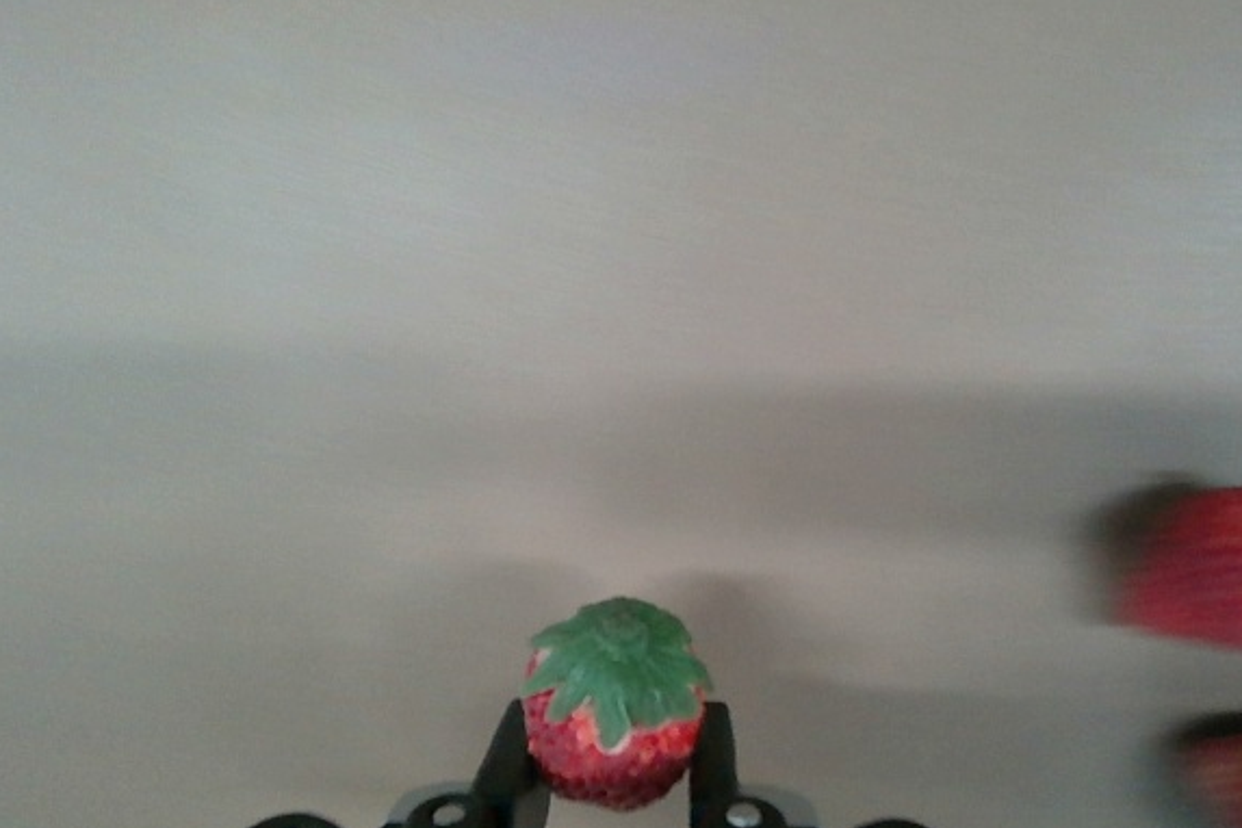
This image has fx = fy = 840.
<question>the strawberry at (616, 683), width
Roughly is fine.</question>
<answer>Approximately 1 inch.</answer>
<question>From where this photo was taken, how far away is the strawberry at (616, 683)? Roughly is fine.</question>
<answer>Close to 5 inches.</answer>
